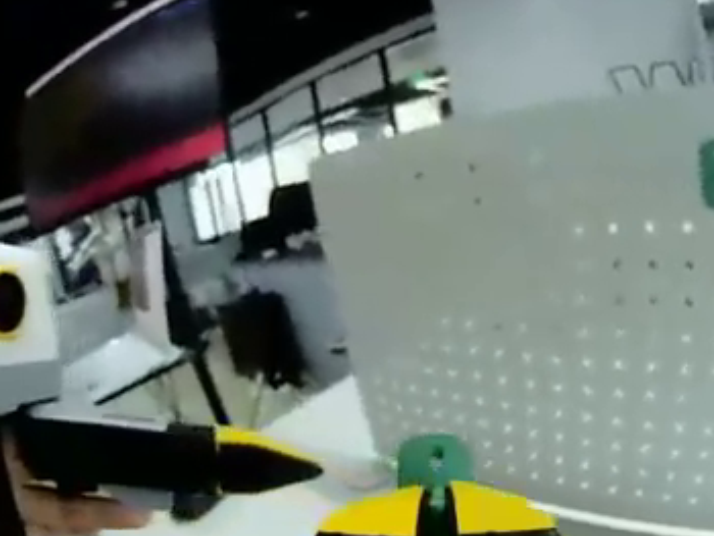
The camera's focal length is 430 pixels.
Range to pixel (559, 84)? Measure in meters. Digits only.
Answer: 2.277
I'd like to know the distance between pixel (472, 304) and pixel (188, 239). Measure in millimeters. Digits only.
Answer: 4898
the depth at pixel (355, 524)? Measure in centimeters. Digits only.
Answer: 8.1
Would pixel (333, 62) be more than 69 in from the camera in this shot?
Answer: Yes
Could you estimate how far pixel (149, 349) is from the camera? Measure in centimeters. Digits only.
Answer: 83.9
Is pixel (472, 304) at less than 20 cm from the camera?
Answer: No
